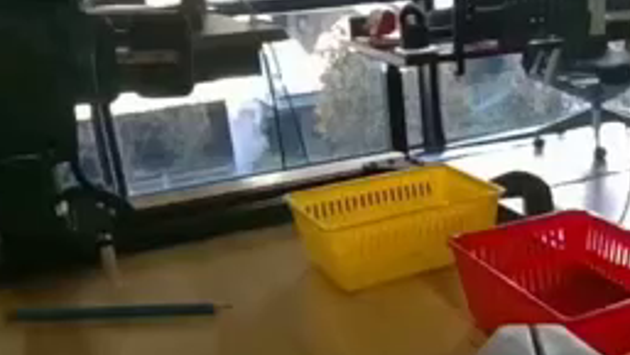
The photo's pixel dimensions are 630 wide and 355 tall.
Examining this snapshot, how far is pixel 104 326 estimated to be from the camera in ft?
1.998

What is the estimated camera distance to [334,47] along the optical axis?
12.068ft

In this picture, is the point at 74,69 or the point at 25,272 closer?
the point at 74,69

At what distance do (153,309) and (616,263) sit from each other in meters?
0.340

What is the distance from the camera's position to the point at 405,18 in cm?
258.8

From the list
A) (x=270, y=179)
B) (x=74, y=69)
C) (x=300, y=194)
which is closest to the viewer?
(x=74, y=69)

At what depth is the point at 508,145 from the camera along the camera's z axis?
380.9 cm

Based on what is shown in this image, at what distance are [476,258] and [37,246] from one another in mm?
407

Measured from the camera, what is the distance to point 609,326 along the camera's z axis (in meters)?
0.401

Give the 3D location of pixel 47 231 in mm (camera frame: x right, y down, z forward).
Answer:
(-224, 48, 733)

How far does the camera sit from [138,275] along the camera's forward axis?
700 millimetres

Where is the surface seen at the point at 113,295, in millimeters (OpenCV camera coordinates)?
(-155, 94, 664)

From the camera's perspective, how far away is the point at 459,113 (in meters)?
3.770

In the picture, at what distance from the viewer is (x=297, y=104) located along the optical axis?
3.719 metres

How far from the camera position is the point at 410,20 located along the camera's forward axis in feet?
8.431

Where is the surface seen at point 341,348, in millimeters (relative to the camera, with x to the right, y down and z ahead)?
(19, 113, 523)

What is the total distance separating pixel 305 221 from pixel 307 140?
3.128m

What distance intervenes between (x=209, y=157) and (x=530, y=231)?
3.249 meters

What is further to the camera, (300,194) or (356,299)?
(300,194)

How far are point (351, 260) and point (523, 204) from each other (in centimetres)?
21.1

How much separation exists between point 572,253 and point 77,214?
17.58 inches

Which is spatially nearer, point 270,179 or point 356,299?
point 356,299

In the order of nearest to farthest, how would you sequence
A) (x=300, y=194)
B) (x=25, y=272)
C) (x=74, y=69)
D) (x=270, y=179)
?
(x=74, y=69)
(x=300, y=194)
(x=25, y=272)
(x=270, y=179)
